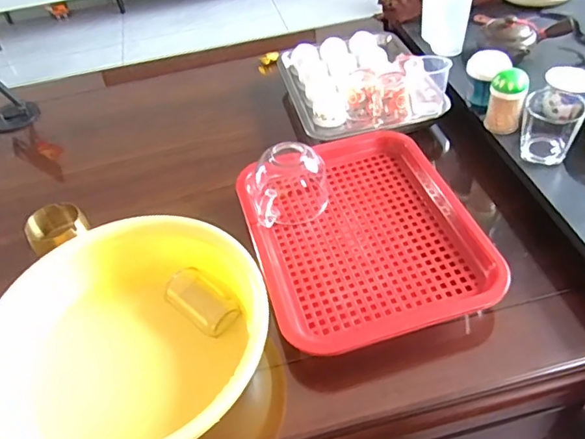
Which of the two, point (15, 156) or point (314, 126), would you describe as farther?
point (15, 156)

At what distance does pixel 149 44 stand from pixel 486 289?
2.052m

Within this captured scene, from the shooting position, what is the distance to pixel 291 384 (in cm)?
64.8

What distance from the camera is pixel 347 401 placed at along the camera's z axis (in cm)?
60.9

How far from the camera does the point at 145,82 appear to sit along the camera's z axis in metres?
0.977

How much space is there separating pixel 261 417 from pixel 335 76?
562mm

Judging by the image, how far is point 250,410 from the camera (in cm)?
62.4

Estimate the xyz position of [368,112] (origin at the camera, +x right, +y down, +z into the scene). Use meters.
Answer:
(0.125, -0.176, 0.838)

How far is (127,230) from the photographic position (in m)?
0.622

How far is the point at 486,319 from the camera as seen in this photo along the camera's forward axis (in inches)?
25.04

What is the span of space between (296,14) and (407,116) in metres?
1.601

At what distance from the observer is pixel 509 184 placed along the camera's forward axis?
0.726 metres

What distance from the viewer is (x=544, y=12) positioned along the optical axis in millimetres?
949

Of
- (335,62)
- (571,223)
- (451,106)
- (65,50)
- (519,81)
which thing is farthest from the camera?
(65,50)

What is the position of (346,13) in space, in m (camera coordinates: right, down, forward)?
(0.226, -0.855, 2.131)

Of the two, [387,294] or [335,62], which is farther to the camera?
[335,62]

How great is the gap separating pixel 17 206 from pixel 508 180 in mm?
722

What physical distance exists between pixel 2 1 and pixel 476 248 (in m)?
2.207

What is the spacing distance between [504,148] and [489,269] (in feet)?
0.700

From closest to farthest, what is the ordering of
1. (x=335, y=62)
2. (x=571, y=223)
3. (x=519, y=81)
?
(x=571, y=223) → (x=519, y=81) → (x=335, y=62)

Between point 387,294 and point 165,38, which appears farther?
point 165,38

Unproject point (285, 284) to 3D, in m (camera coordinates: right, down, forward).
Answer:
(-0.008, 0.078, 0.619)

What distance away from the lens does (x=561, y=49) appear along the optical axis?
2.925 ft
